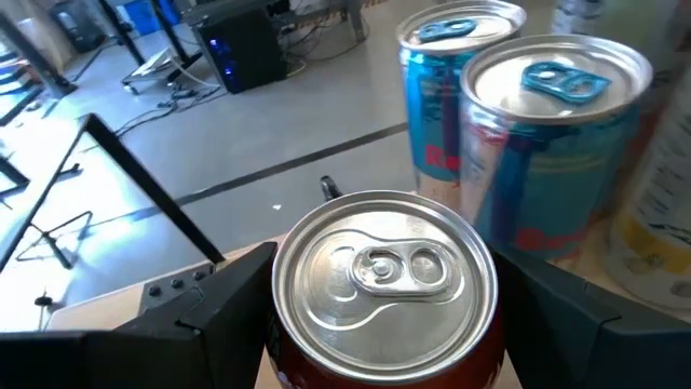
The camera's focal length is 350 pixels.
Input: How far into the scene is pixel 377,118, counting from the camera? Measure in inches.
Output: 79.2 in
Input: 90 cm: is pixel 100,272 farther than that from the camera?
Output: yes
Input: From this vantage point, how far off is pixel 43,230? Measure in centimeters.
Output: 195.5 cm
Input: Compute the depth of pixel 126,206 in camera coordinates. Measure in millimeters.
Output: 1949 mm
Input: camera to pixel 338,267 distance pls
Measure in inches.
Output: 3.5 in
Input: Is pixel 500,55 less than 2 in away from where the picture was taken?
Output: no
